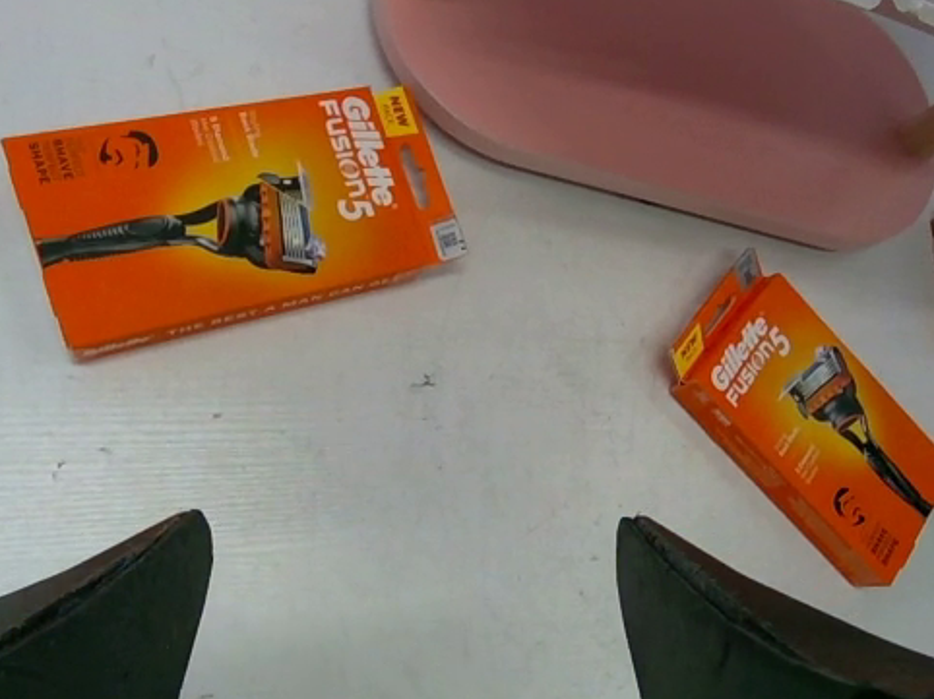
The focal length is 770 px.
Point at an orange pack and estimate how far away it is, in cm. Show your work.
Position in the image: (770, 382)
Edges: (701, 308), (918, 536)
Apparent size = sqrt((918 - 701)^2 + (536 - 308)^2) = 315 px
Physical size: about 19.6 cm
Distance = focal length * physical size / apparent size = 770 * 19.6 / 315 = 47.9 cm
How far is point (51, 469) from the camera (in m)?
0.34
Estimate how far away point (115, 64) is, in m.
0.38
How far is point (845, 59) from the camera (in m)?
0.50
